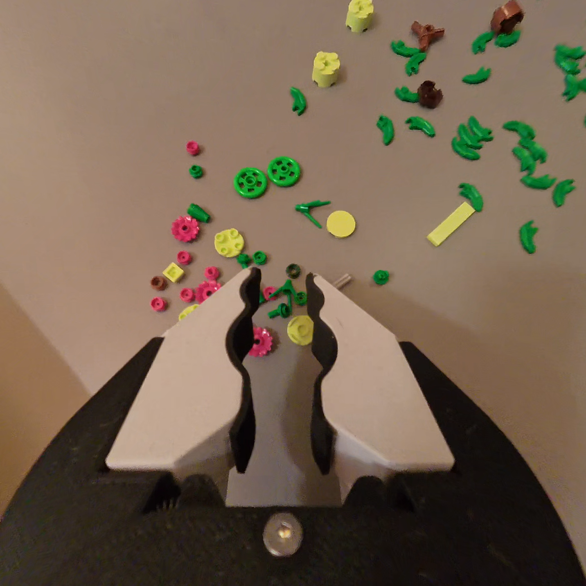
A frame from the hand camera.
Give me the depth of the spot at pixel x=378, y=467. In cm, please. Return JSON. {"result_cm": 6.3}
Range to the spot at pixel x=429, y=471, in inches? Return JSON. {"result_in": 2.4}
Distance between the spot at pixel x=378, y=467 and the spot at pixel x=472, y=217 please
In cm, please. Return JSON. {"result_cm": 17.7}
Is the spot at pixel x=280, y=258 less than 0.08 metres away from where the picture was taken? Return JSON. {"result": false}
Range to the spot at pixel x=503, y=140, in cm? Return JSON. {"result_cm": 21.0}
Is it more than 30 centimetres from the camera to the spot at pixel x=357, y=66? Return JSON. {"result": false}
